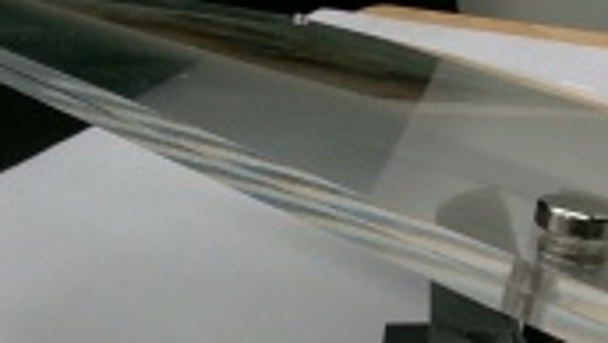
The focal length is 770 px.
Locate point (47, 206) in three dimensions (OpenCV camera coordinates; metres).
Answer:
(-0.149, 0.023, 0.495)

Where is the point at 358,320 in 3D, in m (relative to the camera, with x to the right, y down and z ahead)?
(0.024, 0.063, 0.323)

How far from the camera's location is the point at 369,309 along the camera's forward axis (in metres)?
0.327

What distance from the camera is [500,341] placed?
7.5 cm

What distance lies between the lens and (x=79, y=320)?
381mm

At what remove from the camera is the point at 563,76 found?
1.536 ft

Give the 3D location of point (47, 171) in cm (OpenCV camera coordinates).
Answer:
(-16.2, 0.2, 54.0)

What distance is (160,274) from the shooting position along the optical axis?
397mm

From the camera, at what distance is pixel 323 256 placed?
371 mm

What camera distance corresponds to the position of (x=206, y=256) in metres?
0.400

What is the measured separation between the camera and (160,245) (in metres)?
0.421

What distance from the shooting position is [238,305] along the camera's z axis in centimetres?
35.5
